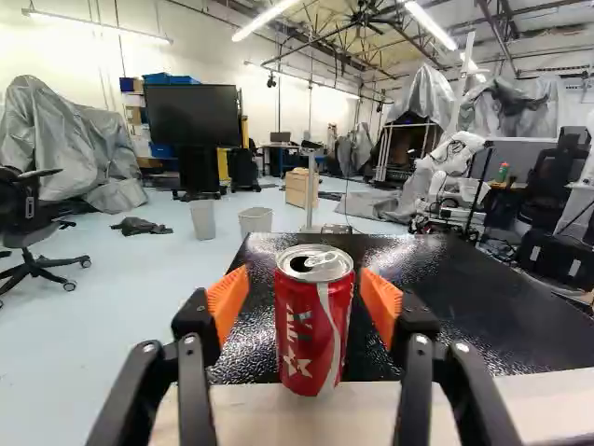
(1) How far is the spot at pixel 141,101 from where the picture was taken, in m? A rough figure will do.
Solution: Roughly 3.96 m.
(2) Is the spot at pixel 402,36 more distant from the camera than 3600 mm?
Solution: Yes.
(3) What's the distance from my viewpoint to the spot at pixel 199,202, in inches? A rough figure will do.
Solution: Roughly 100 in.
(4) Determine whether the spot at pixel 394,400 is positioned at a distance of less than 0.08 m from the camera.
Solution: No.
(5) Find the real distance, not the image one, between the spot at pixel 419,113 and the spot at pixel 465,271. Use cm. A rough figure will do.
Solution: Roughly 491 cm.
